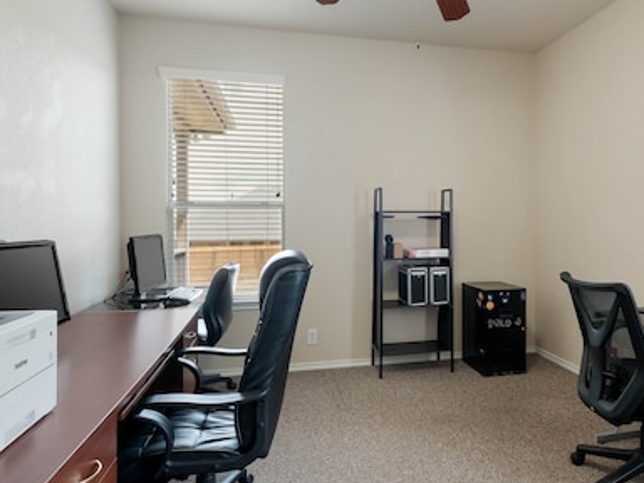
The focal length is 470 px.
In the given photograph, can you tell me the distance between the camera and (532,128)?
4158 mm

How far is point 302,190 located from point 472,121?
1661 millimetres

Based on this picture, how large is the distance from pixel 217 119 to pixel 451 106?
79.6 inches

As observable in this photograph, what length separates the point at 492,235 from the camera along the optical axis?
417 cm

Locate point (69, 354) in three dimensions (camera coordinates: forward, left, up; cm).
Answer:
(197, 93, -42)

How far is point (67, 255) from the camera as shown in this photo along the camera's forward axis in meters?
2.94

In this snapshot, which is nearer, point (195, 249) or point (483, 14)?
point (483, 14)

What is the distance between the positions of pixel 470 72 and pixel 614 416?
10.5ft

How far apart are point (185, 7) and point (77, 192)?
158 centimetres

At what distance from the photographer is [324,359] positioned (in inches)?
161

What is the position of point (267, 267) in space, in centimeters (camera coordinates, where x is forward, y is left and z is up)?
(191, 20, -10)

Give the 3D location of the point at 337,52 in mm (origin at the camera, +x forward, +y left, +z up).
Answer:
(3977, -161, 1607)

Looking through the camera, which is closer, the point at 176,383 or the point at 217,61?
the point at 176,383

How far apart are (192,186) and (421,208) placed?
1930mm

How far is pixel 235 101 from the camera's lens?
13.0 feet

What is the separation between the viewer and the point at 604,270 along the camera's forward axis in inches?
129

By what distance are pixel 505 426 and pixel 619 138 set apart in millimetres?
2150

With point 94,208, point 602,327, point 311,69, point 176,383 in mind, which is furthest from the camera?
point 311,69

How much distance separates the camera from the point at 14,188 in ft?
7.78

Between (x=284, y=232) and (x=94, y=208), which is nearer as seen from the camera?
(x=94, y=208)

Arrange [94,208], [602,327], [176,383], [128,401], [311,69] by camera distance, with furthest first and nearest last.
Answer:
[311,69] > [94,208] > [176,383] > [602,327] > [128,401]

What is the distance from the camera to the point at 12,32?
7.64 feet

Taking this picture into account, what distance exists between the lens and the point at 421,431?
280 cm
